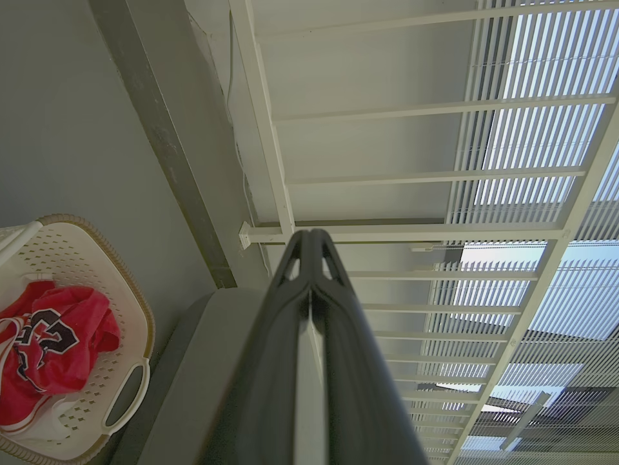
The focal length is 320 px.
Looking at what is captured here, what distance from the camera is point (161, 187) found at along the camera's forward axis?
73.2 centimetres

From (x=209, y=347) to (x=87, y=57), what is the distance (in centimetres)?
59.6

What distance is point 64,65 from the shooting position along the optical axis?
476 mm

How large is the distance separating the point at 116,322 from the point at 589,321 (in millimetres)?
1790

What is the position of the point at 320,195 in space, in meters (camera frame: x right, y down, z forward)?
(0.042, -0.141, 1.184)

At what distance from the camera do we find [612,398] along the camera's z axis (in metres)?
1.70

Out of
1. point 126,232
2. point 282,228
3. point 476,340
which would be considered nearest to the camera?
point 126,232

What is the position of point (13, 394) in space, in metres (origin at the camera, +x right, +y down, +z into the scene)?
(-0.351, 0.193, 0.347)

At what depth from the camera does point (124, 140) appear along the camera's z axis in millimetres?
616

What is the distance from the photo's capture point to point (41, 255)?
0.40 m

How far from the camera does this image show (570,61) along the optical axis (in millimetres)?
762

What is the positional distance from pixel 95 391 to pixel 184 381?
18.7 cm

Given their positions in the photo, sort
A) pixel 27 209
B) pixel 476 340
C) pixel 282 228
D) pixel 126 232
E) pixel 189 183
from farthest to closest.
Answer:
1. pixel 476 340
2. pixel 282 228
3. pixel 189 183
4. pixel 126 232
5. pixel 27 209

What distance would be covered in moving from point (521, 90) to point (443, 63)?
21.5cm

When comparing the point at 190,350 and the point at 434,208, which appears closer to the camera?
the point at 190,350

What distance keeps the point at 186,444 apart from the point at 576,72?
1.19m

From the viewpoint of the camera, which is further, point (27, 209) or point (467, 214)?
point (467, 214)

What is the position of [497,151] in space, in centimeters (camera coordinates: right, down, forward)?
(55.2, -23.8, 92.4)

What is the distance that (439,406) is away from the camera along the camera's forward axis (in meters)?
1.59

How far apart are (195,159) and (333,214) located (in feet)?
2.04

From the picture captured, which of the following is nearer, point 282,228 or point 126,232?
point 126,232

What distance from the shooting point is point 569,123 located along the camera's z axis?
84.8cm

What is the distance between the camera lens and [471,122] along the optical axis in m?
0.88
